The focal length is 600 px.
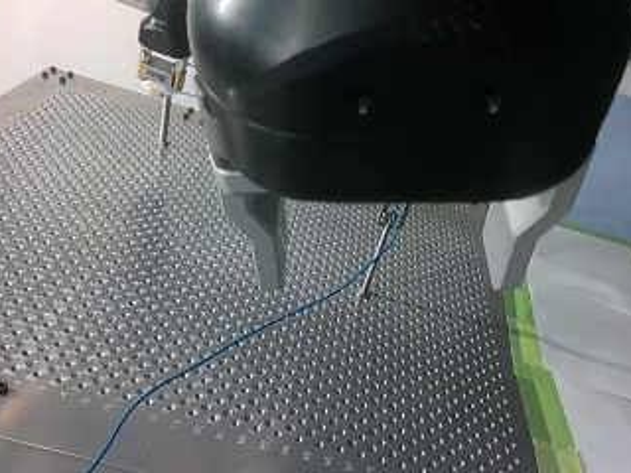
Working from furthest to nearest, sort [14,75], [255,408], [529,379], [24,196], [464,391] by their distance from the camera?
[14,75] > [24,196] > [529,379] > [464,391] > [255,408]

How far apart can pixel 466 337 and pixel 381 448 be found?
0.227 m

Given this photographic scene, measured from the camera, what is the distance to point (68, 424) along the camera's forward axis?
50.5 cm

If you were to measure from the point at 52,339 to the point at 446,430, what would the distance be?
39.5 cm

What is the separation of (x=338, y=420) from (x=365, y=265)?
11.02 inches

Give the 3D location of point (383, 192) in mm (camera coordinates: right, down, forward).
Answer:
(11, -7, 95)

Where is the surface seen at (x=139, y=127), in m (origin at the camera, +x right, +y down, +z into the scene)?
(-0.281, -0.174, 0.979)

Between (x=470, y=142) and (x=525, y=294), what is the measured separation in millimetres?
821

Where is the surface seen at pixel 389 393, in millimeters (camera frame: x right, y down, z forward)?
(78, 165, 624)

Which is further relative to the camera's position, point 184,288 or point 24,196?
point 24,196

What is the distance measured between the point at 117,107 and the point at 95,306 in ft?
1.616

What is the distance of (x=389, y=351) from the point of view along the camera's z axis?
67.8 centimetres

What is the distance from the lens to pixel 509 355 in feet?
2.386

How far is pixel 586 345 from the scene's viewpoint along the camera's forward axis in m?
0.799

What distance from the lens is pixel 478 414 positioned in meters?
0.630

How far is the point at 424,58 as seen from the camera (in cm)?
7.8

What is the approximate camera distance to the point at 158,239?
0.747 meters

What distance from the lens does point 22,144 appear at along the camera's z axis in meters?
0.846

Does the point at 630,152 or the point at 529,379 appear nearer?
the point at 529,379

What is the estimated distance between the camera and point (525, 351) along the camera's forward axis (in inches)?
29.29

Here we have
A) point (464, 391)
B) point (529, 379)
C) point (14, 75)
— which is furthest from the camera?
point (14, 75)

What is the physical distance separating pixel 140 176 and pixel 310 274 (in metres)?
0.289
